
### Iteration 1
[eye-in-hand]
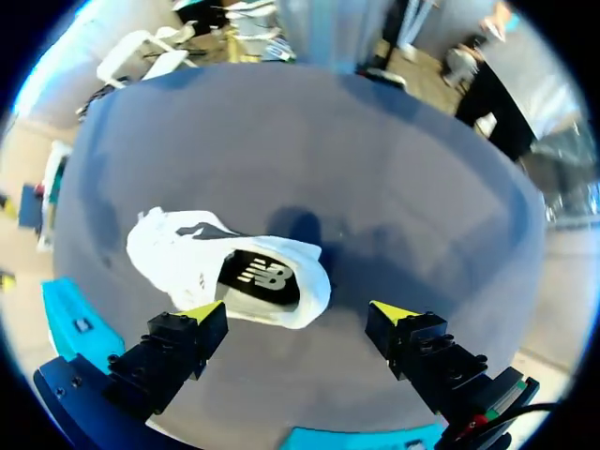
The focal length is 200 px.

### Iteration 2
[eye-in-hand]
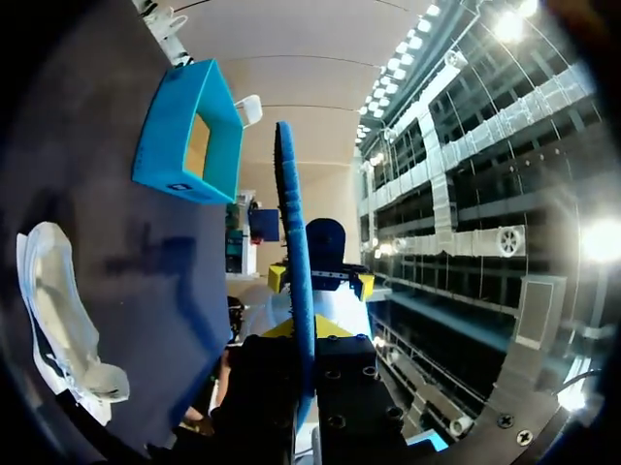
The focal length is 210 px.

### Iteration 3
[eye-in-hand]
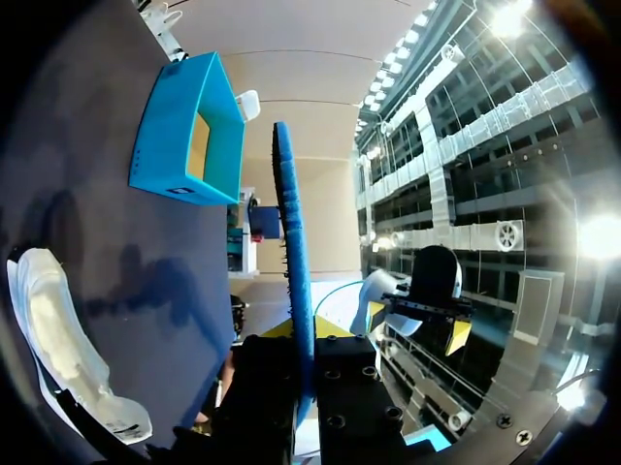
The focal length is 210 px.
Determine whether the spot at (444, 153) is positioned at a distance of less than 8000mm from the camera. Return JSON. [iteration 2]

{"estimate": true}


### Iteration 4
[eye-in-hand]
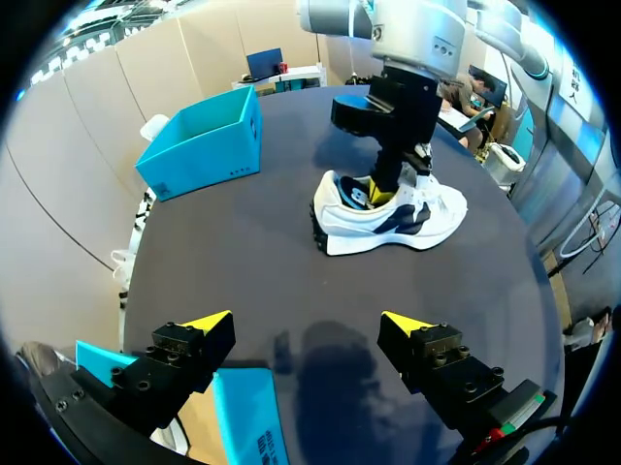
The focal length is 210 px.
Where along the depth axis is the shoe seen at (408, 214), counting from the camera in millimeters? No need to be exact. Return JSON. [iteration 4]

{"estimate_mm": 263}


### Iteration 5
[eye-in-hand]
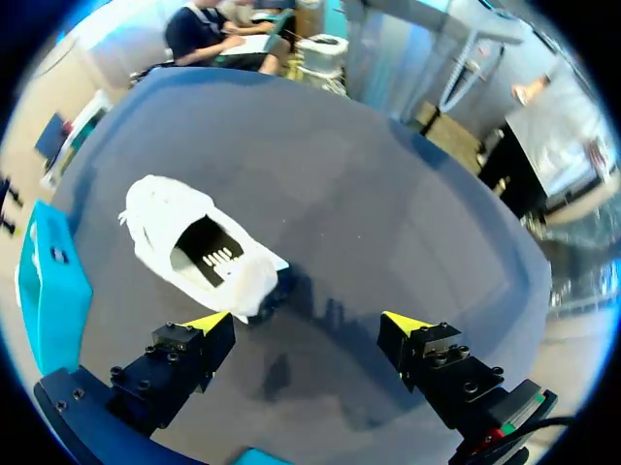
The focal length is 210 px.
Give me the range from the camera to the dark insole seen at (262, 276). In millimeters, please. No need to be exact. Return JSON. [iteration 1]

{"estimate_mm": 215}

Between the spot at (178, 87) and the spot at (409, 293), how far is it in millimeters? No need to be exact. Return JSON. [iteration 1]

{"estimate_mm": 572}

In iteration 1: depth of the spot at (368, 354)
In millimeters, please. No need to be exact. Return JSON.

{"estimate_mm": 235}

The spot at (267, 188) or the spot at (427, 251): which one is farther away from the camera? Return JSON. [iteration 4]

{"estimate": "spot at (267, 188)"}

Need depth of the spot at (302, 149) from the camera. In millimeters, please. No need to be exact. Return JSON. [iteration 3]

{"estimate_mm": 2535}

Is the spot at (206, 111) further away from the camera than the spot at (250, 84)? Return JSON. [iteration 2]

{"estimate": false}

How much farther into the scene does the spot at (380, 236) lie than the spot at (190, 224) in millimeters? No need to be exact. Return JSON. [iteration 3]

{"estimate_mm": 6221}

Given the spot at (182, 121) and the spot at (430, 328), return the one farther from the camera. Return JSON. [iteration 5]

{"estimate": "spot at (182, 121)"}

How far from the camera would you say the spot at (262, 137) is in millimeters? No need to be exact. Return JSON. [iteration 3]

{"estimate_mm": 2359}

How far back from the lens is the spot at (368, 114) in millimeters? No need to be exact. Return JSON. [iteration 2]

{"estimate_mm": 5676}

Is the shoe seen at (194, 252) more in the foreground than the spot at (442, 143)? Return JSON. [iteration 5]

{"estimate": true}

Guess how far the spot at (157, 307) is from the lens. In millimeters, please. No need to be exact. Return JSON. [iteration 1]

{"estimate_mm": 259}

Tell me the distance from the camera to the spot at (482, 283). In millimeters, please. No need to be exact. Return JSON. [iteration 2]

{"estimate_mm": 3309}

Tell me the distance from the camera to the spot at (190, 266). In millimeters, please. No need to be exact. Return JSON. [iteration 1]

{"estimate_mm": 160}

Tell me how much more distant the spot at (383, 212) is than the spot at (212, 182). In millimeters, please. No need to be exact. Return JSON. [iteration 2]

{"estimate_mm": 6068}

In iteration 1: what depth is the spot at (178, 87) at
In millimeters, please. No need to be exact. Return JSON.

{"estimate_mm": 284}

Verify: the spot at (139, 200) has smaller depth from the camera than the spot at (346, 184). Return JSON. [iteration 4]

{"estimate": false}

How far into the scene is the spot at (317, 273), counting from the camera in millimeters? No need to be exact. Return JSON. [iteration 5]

{"estimate_mm": 259}

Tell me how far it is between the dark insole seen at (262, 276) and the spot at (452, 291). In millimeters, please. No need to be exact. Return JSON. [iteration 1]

{"estimate_mm": 287}

